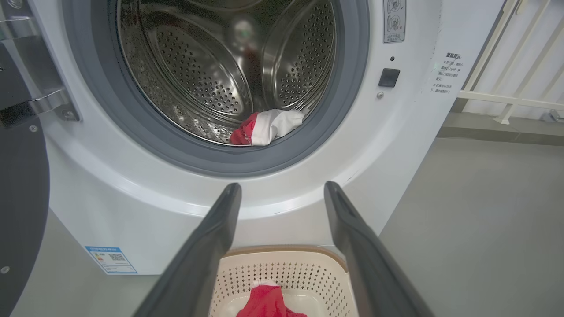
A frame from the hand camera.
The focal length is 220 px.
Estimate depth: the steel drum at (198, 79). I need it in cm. Approx. 60.1 cm.
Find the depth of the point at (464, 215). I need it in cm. Approx. 76.2 cm.
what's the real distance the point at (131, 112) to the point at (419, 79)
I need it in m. Approx. 0.376 m.
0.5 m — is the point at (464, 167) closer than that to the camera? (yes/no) No.
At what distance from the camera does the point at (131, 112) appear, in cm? Approx. 28.2 cm.
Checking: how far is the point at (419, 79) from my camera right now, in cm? Approx. 26.2 cm.
